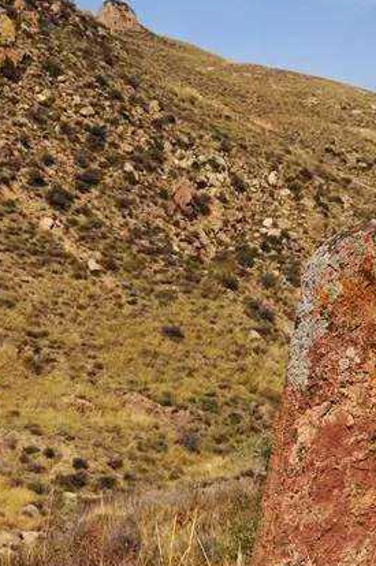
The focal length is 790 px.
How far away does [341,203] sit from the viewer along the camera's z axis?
42390 millimetres

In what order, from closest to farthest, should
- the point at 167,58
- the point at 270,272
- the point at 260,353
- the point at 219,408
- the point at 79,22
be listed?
the point at 219,408 < the point at 260,353 < the point at 270,272 < the point at 79,22 < the point at 167,58

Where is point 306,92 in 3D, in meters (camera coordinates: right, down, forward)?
(9.90, -15.75, 66.25)

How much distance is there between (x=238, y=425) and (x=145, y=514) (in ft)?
42.9

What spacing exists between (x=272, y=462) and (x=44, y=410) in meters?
18.0

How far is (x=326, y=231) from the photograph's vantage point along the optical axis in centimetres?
3928

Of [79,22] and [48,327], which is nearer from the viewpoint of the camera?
[48,327]

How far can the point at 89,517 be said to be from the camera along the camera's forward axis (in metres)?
11.7

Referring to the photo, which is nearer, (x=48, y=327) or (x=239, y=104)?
(x=48, y=327)

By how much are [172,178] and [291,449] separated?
35154 mm

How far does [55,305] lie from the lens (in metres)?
28.3

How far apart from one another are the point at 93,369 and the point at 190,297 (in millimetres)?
7938

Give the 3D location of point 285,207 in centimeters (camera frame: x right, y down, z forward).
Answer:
(497, -385, 4039)

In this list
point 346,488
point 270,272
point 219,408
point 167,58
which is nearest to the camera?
point 346,488

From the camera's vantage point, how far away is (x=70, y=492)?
17009 mm

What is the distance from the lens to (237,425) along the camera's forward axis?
23796mm

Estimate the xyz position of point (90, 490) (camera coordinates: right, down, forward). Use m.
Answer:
(-2.17, 4.63, 17.45)

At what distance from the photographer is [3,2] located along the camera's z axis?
4297 cm

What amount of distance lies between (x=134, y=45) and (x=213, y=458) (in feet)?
144

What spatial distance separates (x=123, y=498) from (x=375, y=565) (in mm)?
11656

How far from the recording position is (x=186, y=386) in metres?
25.8

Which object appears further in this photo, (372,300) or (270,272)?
(270,272)

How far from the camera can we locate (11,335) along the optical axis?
2548 cm
